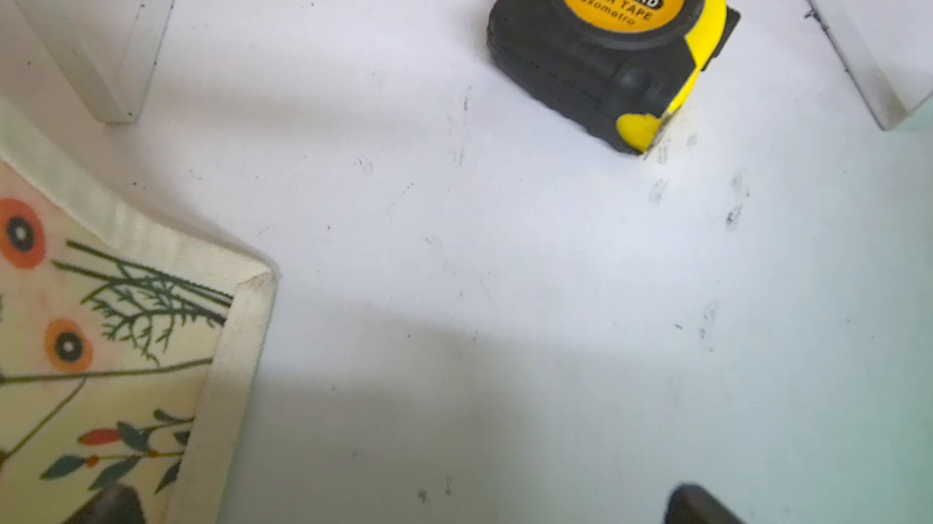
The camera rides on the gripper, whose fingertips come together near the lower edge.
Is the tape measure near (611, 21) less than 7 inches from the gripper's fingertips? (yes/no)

Yes.

